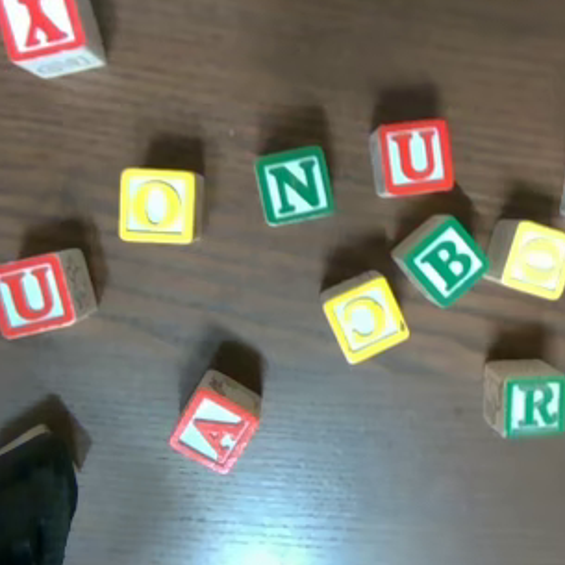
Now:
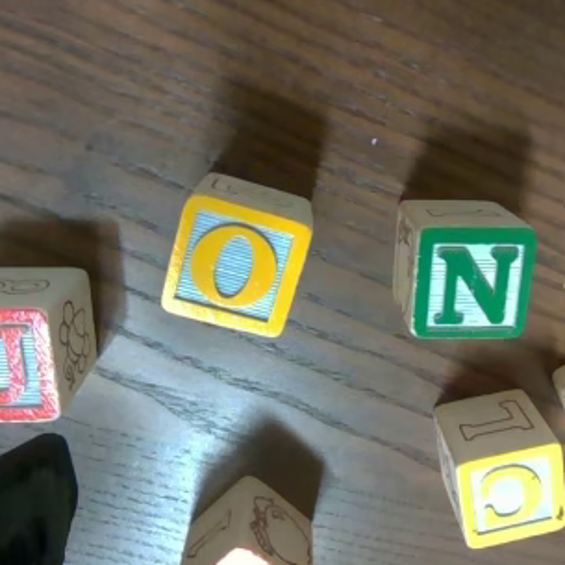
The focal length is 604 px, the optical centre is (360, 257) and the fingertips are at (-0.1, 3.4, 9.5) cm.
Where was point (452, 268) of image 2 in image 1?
[279, 179]
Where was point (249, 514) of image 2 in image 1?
[209, 382]
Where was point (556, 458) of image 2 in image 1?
[385, 288]
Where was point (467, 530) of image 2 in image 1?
[345, 351]
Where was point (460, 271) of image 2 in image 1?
[284, 180]
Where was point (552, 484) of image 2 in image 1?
[389, 306]
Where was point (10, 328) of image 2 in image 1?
[39, 270]
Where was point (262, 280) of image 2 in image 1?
[173, 210]
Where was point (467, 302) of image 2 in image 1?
[294, 197]
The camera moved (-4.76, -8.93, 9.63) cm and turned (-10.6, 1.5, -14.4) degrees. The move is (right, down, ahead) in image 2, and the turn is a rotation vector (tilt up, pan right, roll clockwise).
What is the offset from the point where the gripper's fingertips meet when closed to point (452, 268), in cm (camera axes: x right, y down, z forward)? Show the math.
Match in image 1: (279, 179)
Lens distortion: small
With the camera's turn undone = (279, 179) rotated by (10.6, -1.5, 14.4) degrees = (296, 41)
Parallax in y = 41 - 268 = -227 px
Pixels from centre = 41 - 257 = -216 px
Depth = (focal length × move down - pixels from centre × move ahead) / parallax = (604 × (-8.93) - (-216) × 9.63) / (-227) = (-5393.72 - (-2080.08)) / (-227) = -3313.64 / (-227) = 14.6 cm
Right of the camera = (x - centre x) × depth / focal length = (452 - 360) × 14.6 / 604 = 2.2 cm
Down from the camera = (y - centre y) × depth / focal length = (268 - 257) × 14.6 / 604 = 0.3 cm
Offset = (right, down, depth) - fingertips = (2.2, 0.3, 14.6) - (-0.1, 3.4, 9.5) = (2.3, -3.1, 5.1) cm
Between the fingers? no
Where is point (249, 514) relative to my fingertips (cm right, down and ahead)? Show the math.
Match in image 1: (209, 382)
Lens distortion: small
With the camera's turn undone = (209, 382) rotated by (10.6, -1.5, 14.4) degrees = (182, 227)
Parallax in y = 227 - 514 = -287 px
Pixels from centre = 227 - 257 = -30 px
Depth = (focal length × move down - pixels from centre × move ahead) / parallax = (604 × (-8.93) - (-30) × 9.63) / (-287) = (-5393.72 - (-288.9)) / (-287) = -5104.82 / (-287) = 17.8 cm
Right of the camera = (x - centre x) × depth / focal length = (249 - 360) × 17.8 / 604 = -3.3 cm
Down from the camera = (y - centre y) × depth / focal length = (514 - 257) × 17.8 / 604 = 7.6 cm
Offset = (right, down, depth) - fingertips = (-3.3, 7.6, 17.8) - (-0.1, 3.4, 9.5) = (-3.2, 4.2, 8.3) cm
Between the fingers? no
